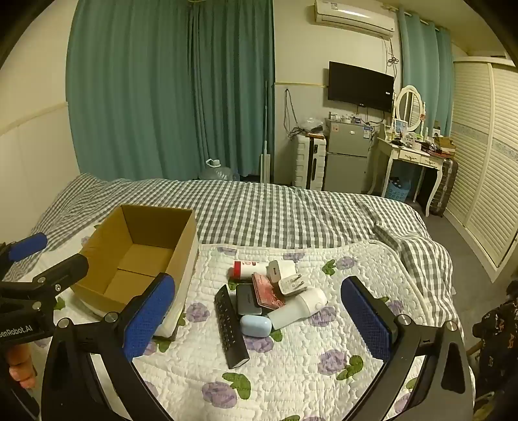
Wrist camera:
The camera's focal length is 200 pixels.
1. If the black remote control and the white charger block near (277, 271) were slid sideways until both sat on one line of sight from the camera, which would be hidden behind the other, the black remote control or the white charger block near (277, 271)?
the white charger block
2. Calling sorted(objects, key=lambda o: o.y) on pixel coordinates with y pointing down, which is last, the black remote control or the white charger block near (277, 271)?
the black remote control
